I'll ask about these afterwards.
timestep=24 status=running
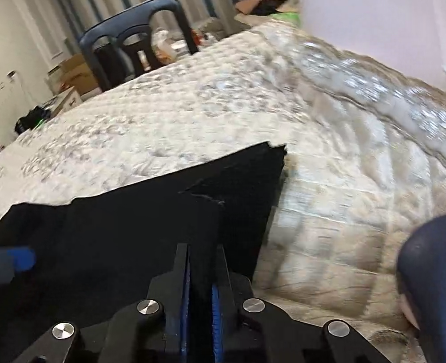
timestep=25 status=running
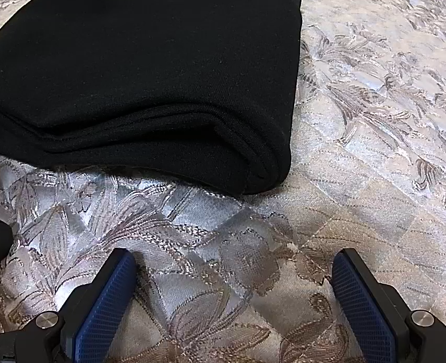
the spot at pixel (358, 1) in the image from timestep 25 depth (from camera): 27.2 centimeters
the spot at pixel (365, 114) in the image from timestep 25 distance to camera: 17.1 centimeters
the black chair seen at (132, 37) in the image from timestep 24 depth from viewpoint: 84.6 centimeters
